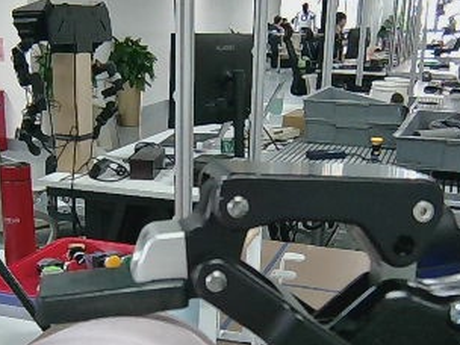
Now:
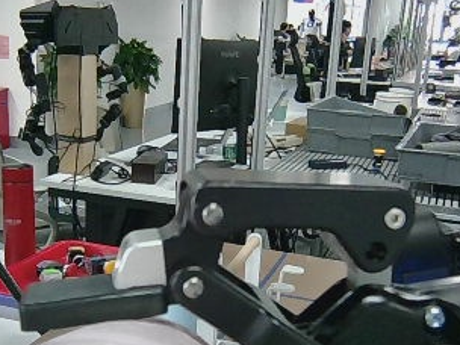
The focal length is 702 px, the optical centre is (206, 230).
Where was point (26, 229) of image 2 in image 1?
[26, 228]
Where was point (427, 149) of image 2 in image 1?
[425, 135]
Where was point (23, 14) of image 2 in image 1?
[16, 13]
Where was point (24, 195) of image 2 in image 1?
[23, 194]
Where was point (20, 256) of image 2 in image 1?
[20, 255]
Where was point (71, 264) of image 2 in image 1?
[72, 260]
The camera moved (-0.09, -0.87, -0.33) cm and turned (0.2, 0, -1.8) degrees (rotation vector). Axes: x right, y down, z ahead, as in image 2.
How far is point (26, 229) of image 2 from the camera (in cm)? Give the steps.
In image 1: (26, 228)
Lens distortion: small
With the camera's turn undone = (26, 228) rotated by (-0.2, 0, 1.8) degrees = (26, 225)
Disparity in y = 225 − 229 = -4 px, too small to triangulate
Estimated depth ≈ 145.4 cm
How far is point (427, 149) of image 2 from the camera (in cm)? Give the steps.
In image 1: (425, 135)
Lens distortion: small
With the camera's turn undone = (425, 135) rotated by (-0.2, 0, 1.8) degrees = (428, 144)
Disparity in y = 144 − 149 = -5 px, too small to triangulate
Estimated depth ≈ 208.4 cm
